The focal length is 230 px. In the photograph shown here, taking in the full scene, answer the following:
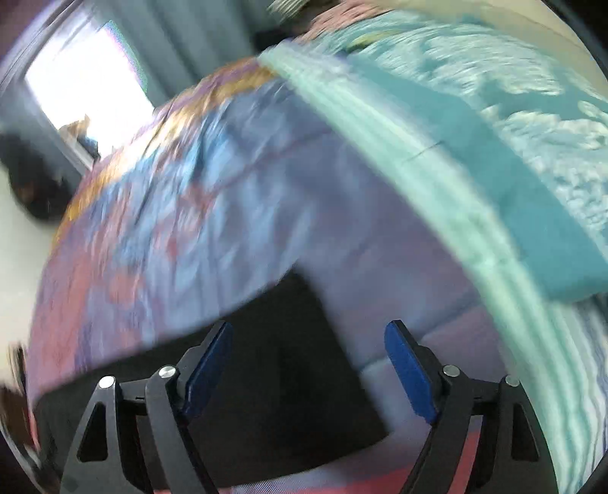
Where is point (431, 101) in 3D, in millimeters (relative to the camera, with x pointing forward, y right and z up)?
(194, 142, 183)

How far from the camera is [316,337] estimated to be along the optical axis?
0.154 meters

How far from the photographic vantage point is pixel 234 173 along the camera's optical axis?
0.283 m

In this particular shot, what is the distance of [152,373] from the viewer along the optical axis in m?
0.175

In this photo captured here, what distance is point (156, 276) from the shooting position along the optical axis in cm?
23.5

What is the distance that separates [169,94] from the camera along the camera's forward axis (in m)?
1.360

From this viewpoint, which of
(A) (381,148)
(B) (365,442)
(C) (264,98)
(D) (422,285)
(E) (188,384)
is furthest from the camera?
(C) (264,98)

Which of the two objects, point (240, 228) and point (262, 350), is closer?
point (262, 350)

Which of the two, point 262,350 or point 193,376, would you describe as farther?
point 262,350

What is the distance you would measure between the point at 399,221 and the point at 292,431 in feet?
0.570

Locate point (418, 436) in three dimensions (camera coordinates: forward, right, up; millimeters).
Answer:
(99, 66, -105)

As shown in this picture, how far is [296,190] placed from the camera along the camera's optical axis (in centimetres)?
23.0

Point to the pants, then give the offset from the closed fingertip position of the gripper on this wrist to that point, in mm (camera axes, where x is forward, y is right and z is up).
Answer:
[300, 360], offset (20, -6, -31)

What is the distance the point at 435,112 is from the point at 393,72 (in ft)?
0.449

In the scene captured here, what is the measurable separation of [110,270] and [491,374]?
1.571 feet

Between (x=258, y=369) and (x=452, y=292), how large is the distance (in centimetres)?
14.5

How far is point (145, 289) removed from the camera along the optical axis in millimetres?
232

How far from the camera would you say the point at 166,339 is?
0.622ft
